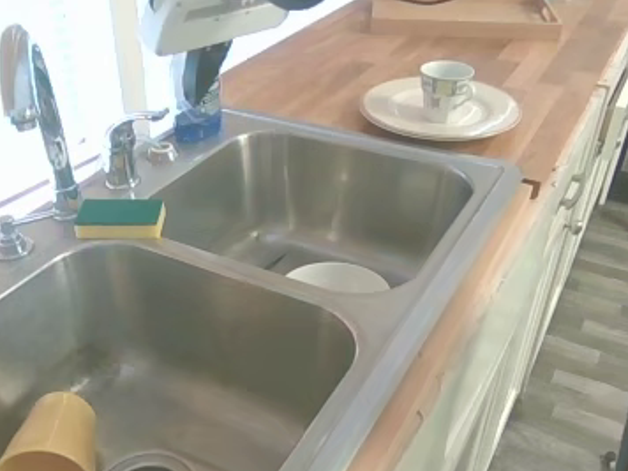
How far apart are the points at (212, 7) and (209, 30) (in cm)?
2.6
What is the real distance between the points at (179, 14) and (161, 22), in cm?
1.9
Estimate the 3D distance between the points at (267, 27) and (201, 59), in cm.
9.0
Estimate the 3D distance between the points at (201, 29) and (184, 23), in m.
0.029
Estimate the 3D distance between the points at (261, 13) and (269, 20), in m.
0.020
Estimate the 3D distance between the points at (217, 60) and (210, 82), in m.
0.030
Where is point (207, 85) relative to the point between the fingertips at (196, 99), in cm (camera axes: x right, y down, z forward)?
1.4, -1.1, -2.6
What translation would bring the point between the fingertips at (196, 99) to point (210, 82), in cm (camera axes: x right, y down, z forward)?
1.9, -1.5, -2.6
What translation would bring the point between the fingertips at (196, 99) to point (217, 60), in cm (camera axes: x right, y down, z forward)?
2.8, -3.5, -4.7
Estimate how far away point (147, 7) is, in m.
0.700
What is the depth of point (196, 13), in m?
0.715
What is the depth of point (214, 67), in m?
0.812
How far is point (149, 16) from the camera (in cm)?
70.2
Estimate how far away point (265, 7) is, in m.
0.783
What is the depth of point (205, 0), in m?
0.707
